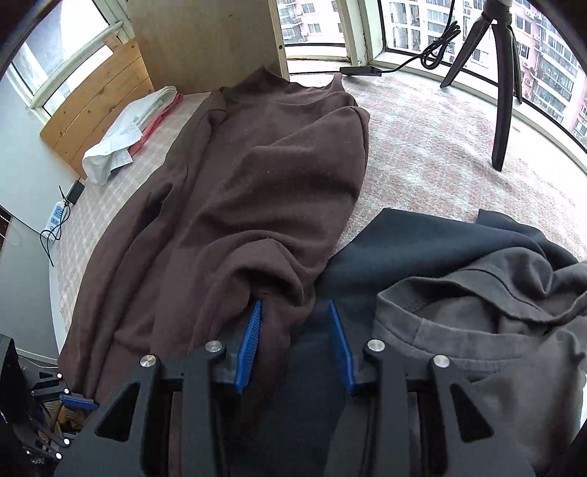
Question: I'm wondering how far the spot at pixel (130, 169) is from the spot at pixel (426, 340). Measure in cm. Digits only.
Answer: 48.0

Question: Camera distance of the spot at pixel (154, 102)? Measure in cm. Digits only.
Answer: 34.4

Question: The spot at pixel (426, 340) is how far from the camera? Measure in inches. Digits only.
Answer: 3.3

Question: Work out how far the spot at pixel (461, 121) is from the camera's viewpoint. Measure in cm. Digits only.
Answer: 18.3

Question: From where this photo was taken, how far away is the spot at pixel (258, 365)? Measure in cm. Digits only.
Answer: 10.7

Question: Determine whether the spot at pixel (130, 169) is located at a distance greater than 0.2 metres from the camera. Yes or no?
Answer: Yes.

